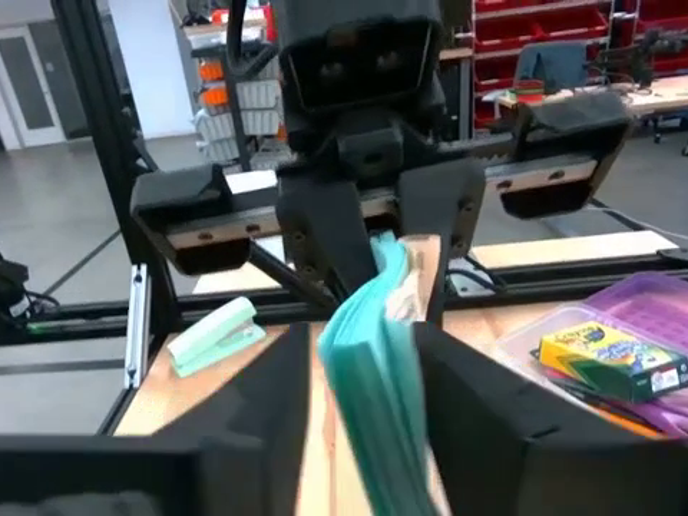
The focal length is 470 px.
**Question:** Camera distance of the surface at (234, 247)? Report lengths in cm. Number only.
**Answer:** 20

**Question:** How far does the surface at (122, 174) lie from the point of view of this shot? Report lengths in cm. Number only.
**Answer:** 52

**Question:** Say the depth of the surface at (466, 89). Report lengths in cm. Number only.
**Answer:** 401

**Question:** What is the distance between the camera and the surface at (72, 60)? Report lengths in cm. Number only.
**Answer:** 47

